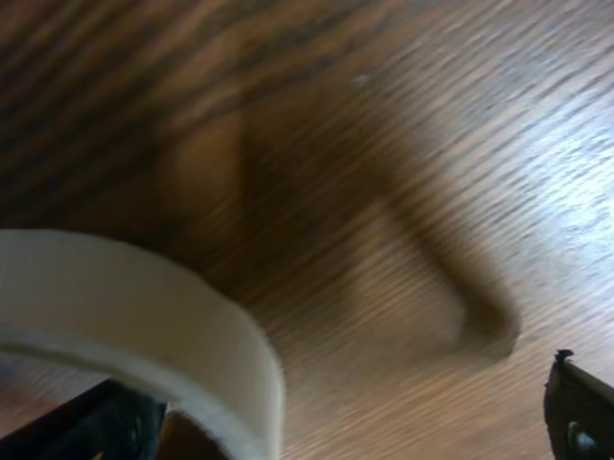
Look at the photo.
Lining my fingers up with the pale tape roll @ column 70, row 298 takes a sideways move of 4.5 cm left.
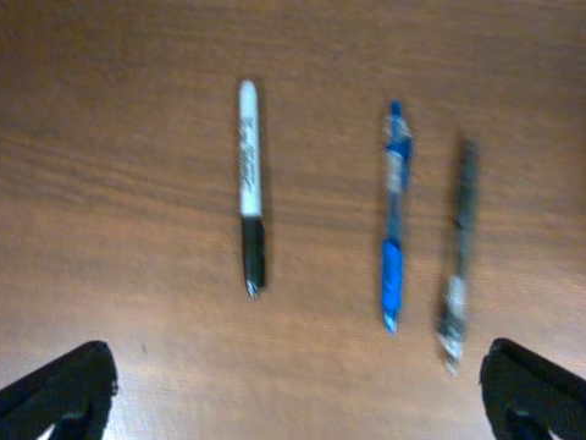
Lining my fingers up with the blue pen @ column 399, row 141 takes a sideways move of 6.0 cm right.
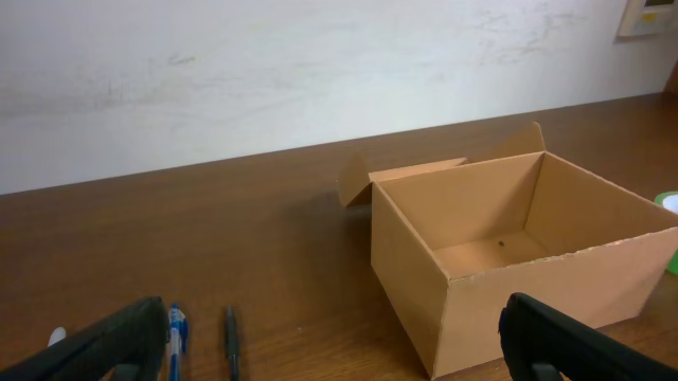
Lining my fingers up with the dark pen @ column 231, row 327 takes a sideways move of 9.4 cm left.
